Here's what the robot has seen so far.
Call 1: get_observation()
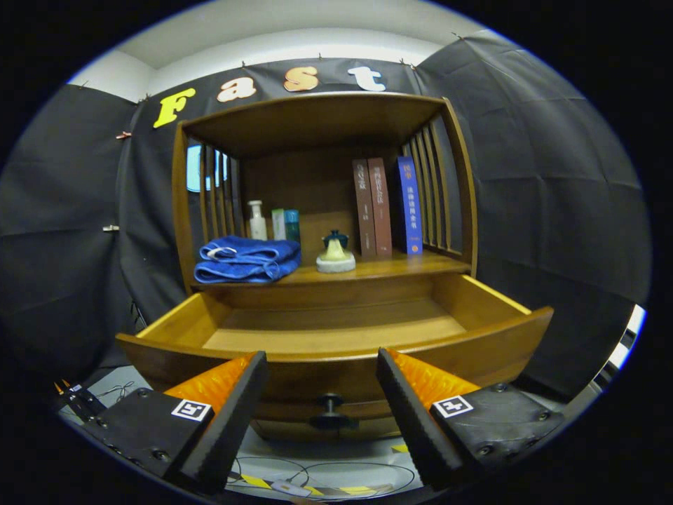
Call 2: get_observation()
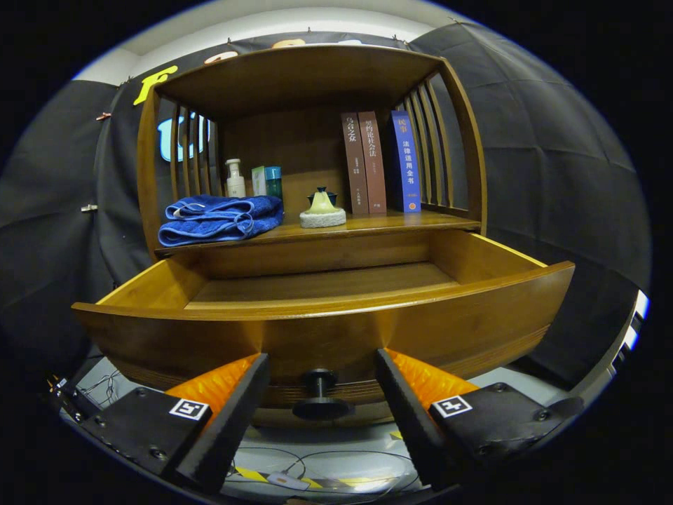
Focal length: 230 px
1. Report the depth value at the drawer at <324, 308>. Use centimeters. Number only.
12.3
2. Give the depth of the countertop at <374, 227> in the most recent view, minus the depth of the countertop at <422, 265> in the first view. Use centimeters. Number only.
-8.8
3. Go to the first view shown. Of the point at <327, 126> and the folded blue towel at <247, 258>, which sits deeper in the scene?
point at <327, 126>
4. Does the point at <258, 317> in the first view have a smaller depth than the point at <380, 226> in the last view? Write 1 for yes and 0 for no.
0
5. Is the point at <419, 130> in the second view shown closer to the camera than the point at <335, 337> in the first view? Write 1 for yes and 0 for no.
0
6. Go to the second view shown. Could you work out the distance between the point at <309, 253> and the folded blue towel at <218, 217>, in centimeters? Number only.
18.4
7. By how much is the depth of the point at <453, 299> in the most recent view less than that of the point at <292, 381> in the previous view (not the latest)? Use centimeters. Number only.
2.9
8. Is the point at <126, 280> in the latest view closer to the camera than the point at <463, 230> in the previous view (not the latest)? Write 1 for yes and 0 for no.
0
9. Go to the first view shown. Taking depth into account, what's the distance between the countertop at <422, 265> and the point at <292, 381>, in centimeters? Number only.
33.3
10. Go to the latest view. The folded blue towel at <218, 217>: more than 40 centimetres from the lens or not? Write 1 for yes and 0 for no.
0
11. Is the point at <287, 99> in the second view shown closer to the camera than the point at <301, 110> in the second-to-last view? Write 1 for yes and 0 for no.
0
